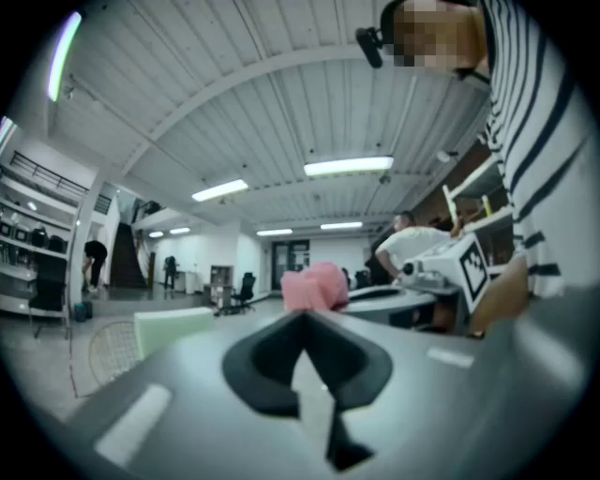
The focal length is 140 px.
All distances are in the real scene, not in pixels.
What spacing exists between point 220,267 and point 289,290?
446.1 centimetres

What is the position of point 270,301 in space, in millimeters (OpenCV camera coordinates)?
(-1088, 2202, 4740)

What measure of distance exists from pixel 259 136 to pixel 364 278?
3.43 metres

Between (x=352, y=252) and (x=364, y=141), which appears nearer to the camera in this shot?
(x=364, y=141)

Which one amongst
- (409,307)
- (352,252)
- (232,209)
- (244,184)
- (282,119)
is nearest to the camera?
(409,307)

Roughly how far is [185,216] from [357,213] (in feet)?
16.91

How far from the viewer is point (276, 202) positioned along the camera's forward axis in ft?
11.20

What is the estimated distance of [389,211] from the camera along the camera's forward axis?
3774 millimetres

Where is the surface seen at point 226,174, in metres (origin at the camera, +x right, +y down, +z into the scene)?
(-1.395, -1.222, 2.323)

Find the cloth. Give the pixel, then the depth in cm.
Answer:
[314, 287], 12.5 cm

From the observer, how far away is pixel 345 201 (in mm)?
3364

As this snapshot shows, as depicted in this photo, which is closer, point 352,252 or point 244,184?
point 244,184

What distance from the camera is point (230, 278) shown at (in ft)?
12.23

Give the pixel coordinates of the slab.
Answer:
(172, 326)

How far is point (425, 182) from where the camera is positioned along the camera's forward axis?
6.976ft

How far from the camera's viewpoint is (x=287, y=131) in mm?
1566

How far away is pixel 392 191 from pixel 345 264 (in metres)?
3.16

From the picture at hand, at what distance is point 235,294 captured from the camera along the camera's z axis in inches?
140.98

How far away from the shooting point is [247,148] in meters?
1.79
